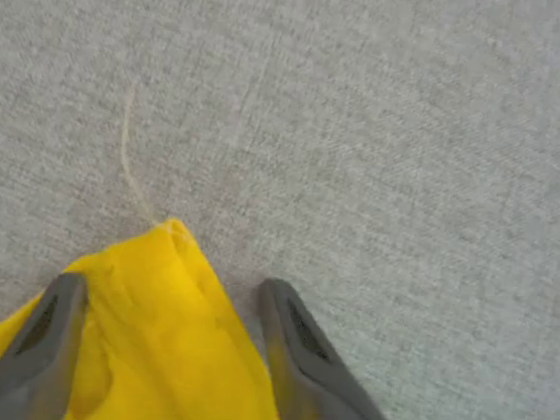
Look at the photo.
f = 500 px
Range to point (92, 115), in metres? Roughly is fine. About 0.11 m.
So how far away from us is point (531, 356) in this picture, in metres? Roughly is fine. About 0.13 m.
hey which is further back, point (117, 371) or point (426, 313) Point (426, 313).
Camera distance of point (390, 221), in metres? Roughly is fine. About 0.12 m.
Tell me the distance from the viewpoint to point (394, 382). Report lengths in metres. Roughly is fine. About 0.12 m.
What's the distance from my viewpoint to point (235, 105), in metres? Roughly is fine. About 0.12 m.
Roughly how far is point (531, 356) from point (92, 115) in the actual scene, in metres? Roughly is fine. About 0.11 m.
If you measured straight from point (235, 105) to point (390, 221) with a ruler, what would you get, in metres? Roughly is fine. About 0.04 m.
